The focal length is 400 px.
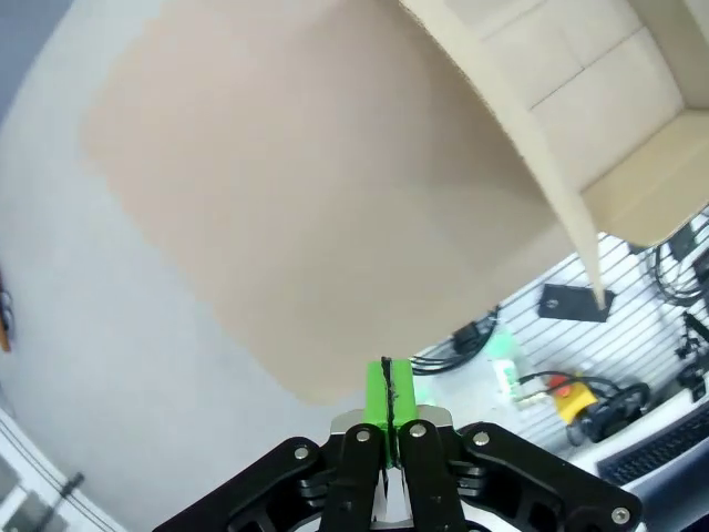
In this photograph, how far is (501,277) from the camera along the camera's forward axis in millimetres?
494

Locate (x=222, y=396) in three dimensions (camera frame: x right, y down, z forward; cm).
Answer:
(-60.9, 59.7, 176.5)

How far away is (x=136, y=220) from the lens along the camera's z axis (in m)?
0.534

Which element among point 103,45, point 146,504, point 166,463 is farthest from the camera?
point 146,504

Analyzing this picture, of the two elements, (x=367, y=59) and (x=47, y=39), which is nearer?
(x=367, y=59)

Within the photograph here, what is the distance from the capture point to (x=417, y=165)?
45.9 centimetres

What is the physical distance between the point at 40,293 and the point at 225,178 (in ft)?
6.711

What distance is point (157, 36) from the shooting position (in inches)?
16.97

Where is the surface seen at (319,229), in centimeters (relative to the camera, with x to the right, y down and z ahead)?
(-4.0, -5.0, 50.4)

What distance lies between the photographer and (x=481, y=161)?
1.464ft

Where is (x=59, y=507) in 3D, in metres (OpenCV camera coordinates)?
(-2.327, 1.892, 2.157)

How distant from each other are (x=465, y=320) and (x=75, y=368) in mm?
2317

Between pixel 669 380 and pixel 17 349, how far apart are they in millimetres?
3269

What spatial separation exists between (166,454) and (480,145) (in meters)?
2.388

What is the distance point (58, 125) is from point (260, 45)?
64.57 inches

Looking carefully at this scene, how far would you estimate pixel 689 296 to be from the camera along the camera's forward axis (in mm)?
581

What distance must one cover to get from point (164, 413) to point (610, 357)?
2038mm

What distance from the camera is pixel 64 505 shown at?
86.71 inches

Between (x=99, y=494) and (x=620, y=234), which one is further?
(x=99, y=494)

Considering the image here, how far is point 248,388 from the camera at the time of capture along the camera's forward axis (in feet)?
5.612

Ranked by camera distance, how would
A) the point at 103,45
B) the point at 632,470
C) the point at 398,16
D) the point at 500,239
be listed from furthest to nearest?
the point at 103,45 → the point at 632,470 → the point at 500,239 → the point at 398,16

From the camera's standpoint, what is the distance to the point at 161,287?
1.603 metres

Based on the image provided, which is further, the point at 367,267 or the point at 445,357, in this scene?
the point at 445,357
